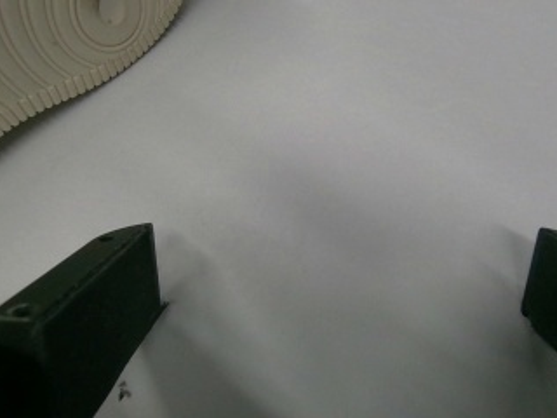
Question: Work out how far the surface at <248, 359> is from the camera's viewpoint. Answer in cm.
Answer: Approximately 9.5 cm.

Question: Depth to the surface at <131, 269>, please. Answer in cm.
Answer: It's roughly 7.5 cm from the lens.

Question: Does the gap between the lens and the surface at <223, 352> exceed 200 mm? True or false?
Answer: False

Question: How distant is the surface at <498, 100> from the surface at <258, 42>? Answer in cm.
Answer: Just about 8.8 cm.

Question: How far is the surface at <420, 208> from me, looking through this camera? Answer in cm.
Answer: Estimated at 10.8 cm.

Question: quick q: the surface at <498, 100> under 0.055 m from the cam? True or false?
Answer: False

